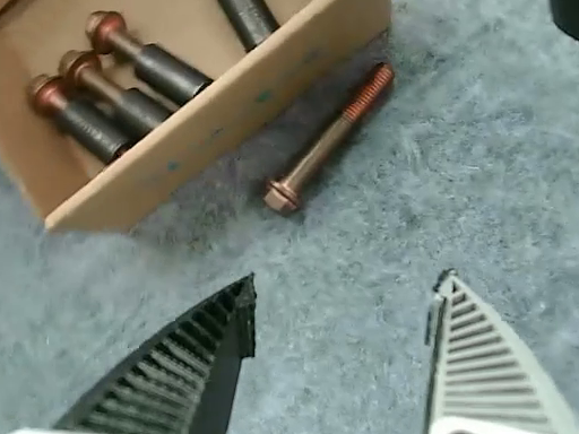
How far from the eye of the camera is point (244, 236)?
8.70 inches

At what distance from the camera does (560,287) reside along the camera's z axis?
0.192 m

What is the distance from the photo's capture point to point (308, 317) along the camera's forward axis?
0.212 meters

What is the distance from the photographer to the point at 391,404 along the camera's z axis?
0.660ft

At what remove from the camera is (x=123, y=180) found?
0.188m

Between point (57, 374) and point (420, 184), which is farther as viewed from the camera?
point (57, 374)

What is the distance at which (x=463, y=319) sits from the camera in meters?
0.106

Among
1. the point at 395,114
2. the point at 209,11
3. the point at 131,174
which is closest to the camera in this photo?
the point at 131,174

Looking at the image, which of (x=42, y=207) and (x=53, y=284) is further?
(x=53, y=284)

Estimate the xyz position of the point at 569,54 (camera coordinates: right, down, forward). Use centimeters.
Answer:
(10.9, -6.3, 19.9)

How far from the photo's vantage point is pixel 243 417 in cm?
21.4

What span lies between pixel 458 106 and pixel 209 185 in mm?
110

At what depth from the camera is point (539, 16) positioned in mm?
203

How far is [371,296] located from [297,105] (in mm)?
87

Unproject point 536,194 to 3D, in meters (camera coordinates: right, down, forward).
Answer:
(0.094, -0.008, 0.196)

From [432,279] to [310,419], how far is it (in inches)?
2.95

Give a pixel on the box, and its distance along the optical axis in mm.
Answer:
[228,111], 191 mm

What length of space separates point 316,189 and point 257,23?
0.073 metres
